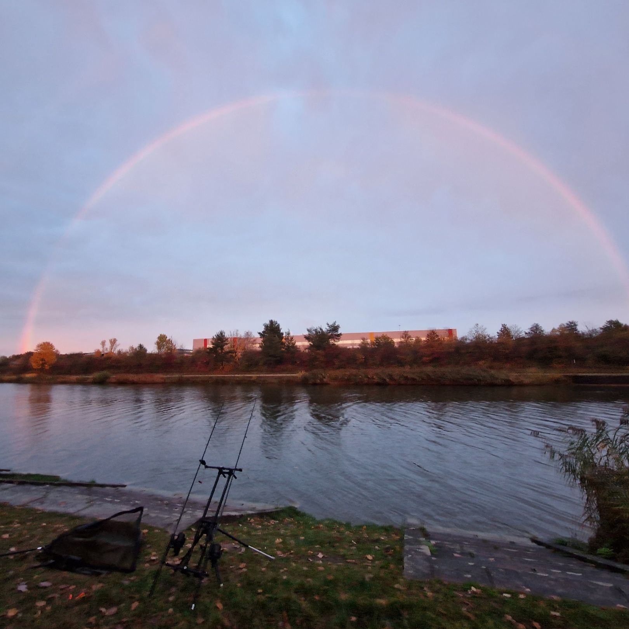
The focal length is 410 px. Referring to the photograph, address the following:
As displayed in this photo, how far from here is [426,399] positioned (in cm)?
3481

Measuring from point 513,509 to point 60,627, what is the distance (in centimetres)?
1003

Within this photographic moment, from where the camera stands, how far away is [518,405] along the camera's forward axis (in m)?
29.0

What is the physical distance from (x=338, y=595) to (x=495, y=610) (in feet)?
5.41

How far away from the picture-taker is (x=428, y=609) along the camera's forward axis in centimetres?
419

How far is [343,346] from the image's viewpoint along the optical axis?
71.1 m

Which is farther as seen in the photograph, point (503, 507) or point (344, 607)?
point (503, 507)

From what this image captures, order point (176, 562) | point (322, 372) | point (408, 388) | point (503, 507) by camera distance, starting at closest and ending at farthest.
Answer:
point (176, 562), point (503, 507), point (408, 388), point (322, 372)

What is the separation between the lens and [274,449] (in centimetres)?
1758

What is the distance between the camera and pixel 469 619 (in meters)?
4.03

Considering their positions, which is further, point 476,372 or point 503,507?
point 476,372

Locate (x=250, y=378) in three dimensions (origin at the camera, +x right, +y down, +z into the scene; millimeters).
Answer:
(-9276, 9276, 58906)

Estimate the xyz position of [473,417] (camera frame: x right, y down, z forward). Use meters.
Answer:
(9.73, 6.30, 25.03)

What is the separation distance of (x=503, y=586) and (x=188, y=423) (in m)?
22.0

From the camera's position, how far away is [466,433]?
20.2 meters

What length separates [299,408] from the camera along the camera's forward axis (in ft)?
102

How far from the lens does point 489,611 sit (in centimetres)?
424

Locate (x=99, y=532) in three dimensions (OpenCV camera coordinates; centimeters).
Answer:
(-305, 309, 579)

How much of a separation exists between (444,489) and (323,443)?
733 centimetres

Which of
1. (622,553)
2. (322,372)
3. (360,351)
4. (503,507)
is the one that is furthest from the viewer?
(360,351)

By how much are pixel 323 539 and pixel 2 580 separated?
4.67 meters

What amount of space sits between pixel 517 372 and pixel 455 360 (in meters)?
13.9

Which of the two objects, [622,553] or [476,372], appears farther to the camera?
[476,372]
